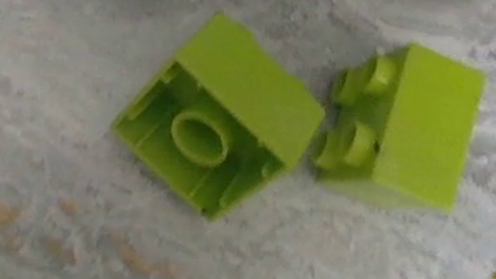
A gripper closing on the lime green brick at (224, 120) needs an opening of about 4 centimetres.
